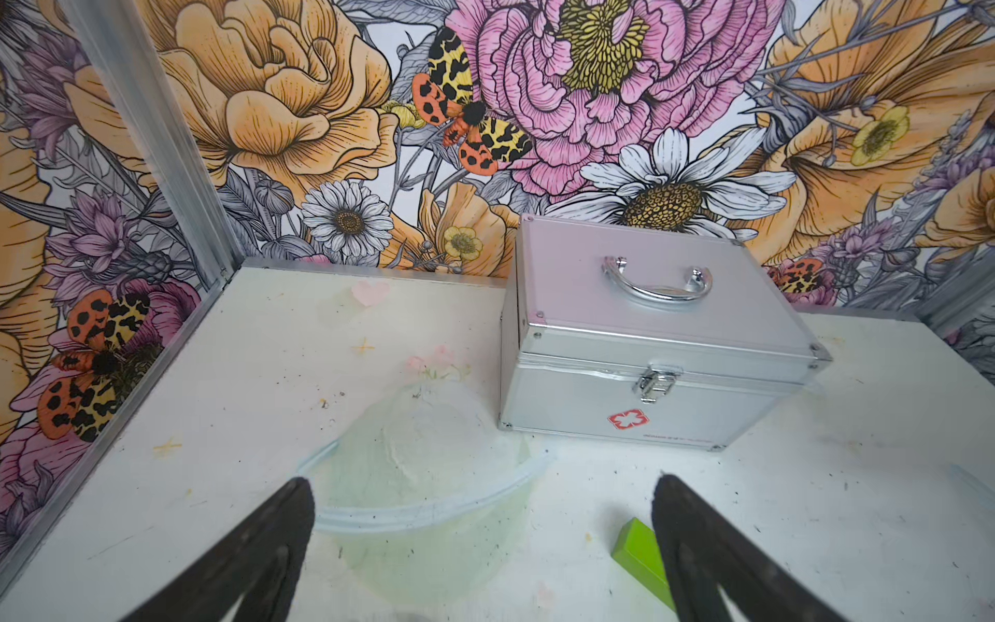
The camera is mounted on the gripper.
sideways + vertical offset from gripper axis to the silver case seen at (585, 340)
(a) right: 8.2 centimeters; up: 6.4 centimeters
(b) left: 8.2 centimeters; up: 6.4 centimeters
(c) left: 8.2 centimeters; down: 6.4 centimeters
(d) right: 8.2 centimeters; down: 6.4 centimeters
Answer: d
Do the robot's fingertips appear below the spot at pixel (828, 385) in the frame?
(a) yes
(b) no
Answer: a
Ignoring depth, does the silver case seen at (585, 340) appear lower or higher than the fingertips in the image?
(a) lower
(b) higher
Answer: b
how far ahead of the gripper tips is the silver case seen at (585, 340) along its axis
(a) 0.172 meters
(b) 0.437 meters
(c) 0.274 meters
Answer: a
